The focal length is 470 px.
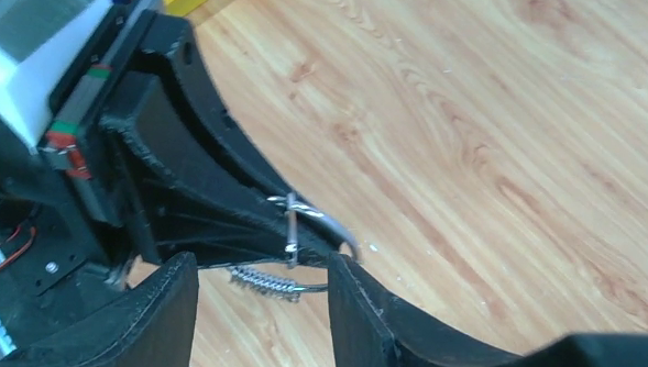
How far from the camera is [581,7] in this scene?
0.593m

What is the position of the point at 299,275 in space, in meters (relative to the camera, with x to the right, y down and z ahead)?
(-0.025, 0.090, 0.462)

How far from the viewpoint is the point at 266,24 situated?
55.2 cm

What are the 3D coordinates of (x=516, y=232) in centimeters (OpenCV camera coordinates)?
(19.0, 5.0, 49.6)

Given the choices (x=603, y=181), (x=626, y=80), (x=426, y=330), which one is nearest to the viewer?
(x=426, y=330)

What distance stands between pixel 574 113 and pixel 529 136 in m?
0.058

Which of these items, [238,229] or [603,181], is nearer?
[238,229]

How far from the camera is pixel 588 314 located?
0.476m

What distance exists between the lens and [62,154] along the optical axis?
0.126m

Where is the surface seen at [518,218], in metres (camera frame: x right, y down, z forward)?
(0.193, 0.036, 0.501)

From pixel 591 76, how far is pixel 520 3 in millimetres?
115

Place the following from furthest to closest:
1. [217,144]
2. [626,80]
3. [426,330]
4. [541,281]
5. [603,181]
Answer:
[626,80] > [603,181] > [541,281] > [217,144] > [426,330]

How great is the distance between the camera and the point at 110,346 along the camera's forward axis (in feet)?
0.240

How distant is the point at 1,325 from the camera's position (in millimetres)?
413

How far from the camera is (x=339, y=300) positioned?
4.84 inches

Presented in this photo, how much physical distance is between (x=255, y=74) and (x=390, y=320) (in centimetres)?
47.1

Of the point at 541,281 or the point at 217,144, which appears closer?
the point at 217,144

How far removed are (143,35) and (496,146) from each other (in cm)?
44.6

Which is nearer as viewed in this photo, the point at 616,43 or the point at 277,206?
the point at 277,206

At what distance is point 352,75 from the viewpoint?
1.768ft

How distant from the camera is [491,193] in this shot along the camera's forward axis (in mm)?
507

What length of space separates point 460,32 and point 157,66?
48.7cm

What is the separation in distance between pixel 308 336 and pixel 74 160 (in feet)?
1.159
